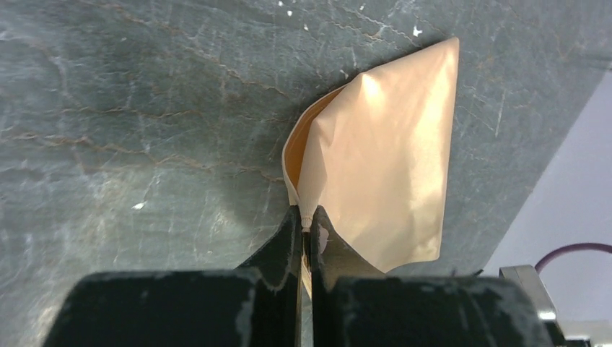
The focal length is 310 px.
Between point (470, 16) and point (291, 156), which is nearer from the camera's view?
point (291, 156)

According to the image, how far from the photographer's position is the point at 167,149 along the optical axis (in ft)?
0.529

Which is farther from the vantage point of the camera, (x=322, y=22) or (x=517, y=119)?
(x=517, y=119)

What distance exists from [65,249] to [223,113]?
102 millimetres

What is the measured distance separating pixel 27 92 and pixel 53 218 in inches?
2.26

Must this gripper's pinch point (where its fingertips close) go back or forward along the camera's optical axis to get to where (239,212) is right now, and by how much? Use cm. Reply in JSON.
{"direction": "forward", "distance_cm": 5.7}

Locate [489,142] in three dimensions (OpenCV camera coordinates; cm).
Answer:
(23.9, -4.3, 41.4)

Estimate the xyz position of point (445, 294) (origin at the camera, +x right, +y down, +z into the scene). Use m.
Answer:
(0.014, 0.012, 0.032)

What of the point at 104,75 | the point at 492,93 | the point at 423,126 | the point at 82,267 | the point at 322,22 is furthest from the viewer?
the point at 492,93

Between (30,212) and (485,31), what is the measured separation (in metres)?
0.370

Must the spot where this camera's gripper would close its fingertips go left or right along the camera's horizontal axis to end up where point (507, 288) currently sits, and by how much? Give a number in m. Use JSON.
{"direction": "right", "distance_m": 0.023}

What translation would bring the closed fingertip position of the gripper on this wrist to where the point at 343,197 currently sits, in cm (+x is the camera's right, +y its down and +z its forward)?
(2.6, -0.1, 8.3)

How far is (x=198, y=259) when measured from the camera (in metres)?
0.201

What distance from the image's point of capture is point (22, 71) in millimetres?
117

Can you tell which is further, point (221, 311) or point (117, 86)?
point (117, 86)

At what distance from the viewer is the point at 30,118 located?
123 millimetres

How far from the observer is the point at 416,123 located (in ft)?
0.865

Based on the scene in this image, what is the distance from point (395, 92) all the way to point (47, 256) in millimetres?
234

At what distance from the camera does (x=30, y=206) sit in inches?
5.31

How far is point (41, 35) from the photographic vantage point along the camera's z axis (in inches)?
4.56

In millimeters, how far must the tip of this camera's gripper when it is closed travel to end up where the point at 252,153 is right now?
65

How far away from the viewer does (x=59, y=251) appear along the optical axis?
0.149 meters

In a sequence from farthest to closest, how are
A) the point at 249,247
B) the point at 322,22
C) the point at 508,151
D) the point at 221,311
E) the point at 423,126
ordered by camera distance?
the point at 508,151, the point at 423,126, the point at 249,247, the point at 322,22, the point at 221,311

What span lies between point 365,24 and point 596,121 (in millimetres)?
734

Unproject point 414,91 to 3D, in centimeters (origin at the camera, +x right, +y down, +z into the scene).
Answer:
(8.3, -6.6, 24.9)

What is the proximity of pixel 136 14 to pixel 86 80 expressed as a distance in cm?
3.5

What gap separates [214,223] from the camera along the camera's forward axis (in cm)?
19.8
